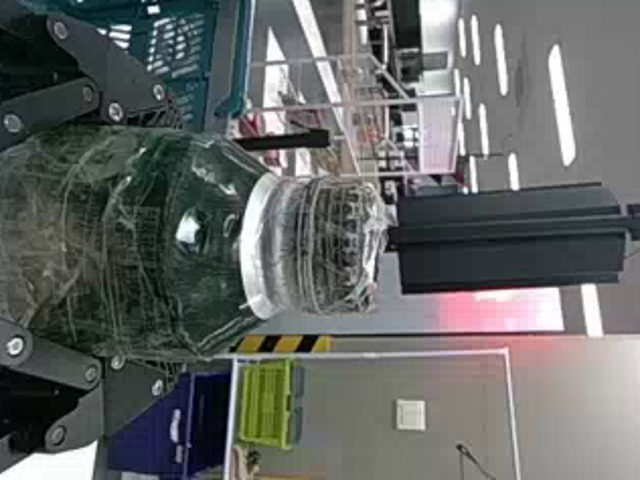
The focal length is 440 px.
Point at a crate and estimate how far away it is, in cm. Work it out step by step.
Pixel: (274, 379)
Edge pixels: (269, 443), (276, 362)
Span in the image = √((276 − 269)² + (443 − 362)²) = 81 px
Real span ≈ 30.8 cm
Depth = focal length × real span / span in the image = 440 × 30.8 / 81 = 167.3 cm
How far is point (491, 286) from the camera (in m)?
1.470
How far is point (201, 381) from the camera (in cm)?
177.2
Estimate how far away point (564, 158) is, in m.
4.314
